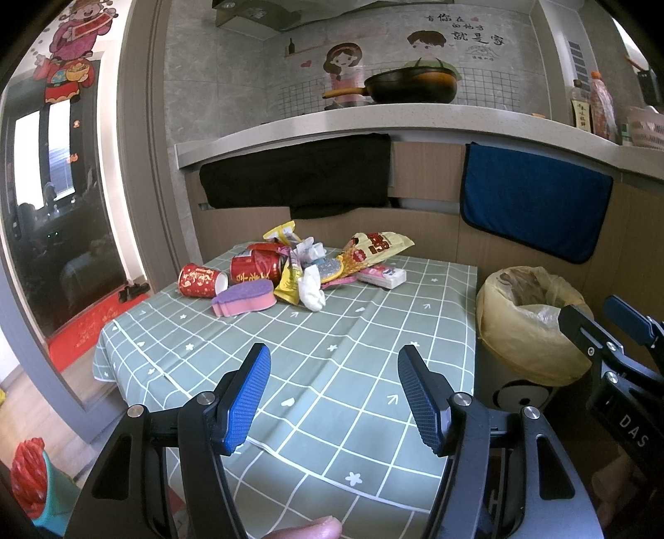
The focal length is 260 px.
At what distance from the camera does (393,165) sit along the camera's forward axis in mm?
506

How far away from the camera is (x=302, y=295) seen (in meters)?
0.39

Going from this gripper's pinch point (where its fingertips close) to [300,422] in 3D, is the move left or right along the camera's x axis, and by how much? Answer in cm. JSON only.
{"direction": "left", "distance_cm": 3.1}

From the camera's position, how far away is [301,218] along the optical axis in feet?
2.19

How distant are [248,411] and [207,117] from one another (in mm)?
1154

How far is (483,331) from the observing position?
0.35m

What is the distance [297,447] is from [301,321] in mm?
208

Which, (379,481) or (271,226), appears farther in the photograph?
(271,226)

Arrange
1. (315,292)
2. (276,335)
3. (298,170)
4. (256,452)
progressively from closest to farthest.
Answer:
(256,452) < (276,335) < (315,292) < (298,170)

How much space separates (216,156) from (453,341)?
2.723 ft

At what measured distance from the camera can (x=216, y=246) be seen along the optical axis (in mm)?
901

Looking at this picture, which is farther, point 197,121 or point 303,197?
point 197,121

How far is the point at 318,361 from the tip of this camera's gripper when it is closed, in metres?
0.18

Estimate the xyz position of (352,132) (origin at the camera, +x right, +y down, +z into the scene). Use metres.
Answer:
(0.046, -0.337, 0.515)

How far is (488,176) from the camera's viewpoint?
41.5 cm

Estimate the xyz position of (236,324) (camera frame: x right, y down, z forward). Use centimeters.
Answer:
(-14.9, 7.0, 37.3)

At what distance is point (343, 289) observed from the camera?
465 mm

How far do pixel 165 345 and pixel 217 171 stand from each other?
0.61m

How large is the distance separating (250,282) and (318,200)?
28.8 cm

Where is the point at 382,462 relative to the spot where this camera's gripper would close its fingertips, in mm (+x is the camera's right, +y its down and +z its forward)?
(44, 124, 47)

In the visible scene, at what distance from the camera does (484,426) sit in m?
0.06

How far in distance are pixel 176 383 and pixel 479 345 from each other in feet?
1.44

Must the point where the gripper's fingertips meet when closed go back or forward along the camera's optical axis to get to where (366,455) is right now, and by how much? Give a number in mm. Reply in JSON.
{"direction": "forward", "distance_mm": 55}

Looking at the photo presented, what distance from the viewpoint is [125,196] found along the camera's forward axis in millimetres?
663

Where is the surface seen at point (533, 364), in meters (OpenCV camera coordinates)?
(0.292, 0.123, 0.268)

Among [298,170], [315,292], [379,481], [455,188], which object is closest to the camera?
[379,481]
